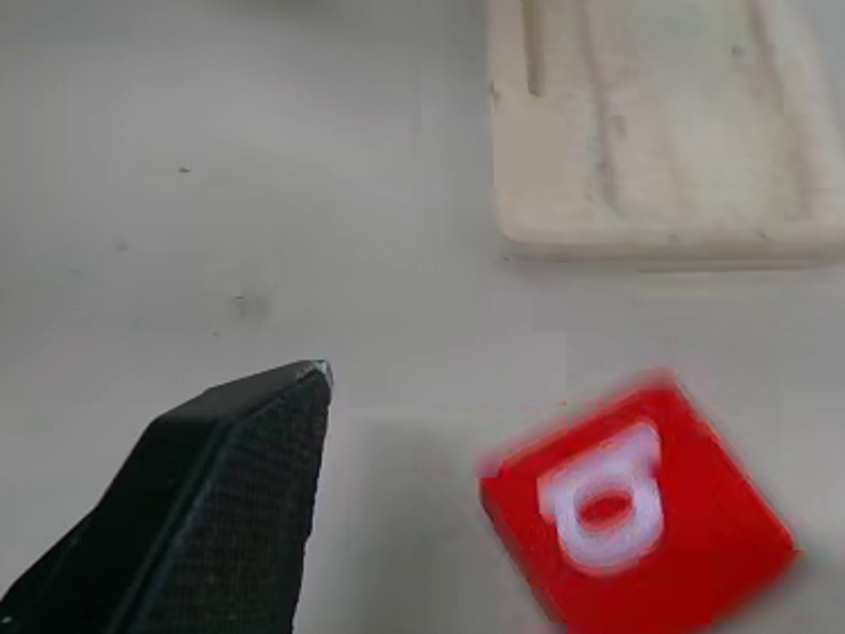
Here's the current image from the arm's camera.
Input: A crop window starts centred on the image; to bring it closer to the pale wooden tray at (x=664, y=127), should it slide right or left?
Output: right
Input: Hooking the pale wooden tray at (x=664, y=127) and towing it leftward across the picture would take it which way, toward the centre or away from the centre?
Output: toward the centre
